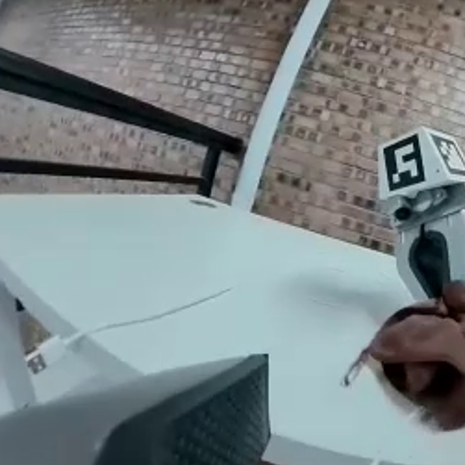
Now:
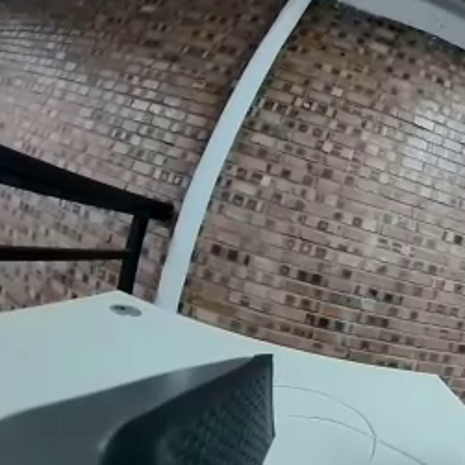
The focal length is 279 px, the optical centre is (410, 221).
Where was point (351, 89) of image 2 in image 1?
[403, 28]
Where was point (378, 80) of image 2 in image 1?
[430, 18]
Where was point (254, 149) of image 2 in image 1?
[314, 87]
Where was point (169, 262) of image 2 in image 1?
[238, 190]
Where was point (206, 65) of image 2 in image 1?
[266, 15]
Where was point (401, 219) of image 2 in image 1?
hidden
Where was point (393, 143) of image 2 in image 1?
[445, 78]
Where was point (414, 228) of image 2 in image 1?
hidden
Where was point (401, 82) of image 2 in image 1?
[452, 19]
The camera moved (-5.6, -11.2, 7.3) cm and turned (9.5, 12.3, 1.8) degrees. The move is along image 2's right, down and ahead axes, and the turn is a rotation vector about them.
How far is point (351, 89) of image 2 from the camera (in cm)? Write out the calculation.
Same point in image 1: (403, 28)
Lens distortion: too large to triangulate
Depth by eye ≈ 133.5 cm
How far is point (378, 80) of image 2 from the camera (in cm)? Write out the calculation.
Same point in image 1: (430, 18)
Lens distortion: too large to triangulate
Depth by eye ≈ 138.2 cm
